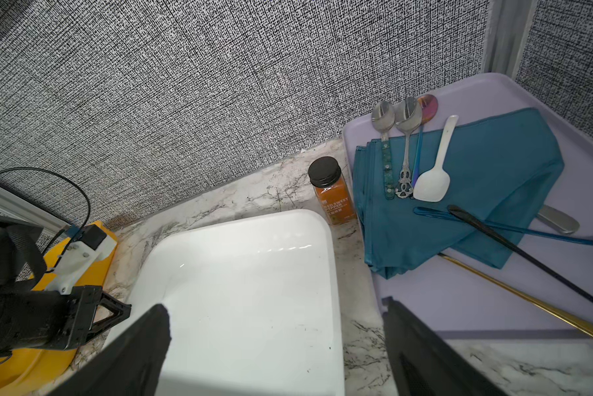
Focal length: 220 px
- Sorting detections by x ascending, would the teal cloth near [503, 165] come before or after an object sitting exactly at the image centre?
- after
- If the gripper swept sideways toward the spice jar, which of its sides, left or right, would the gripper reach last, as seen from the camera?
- right
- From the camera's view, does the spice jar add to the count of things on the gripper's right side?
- yes
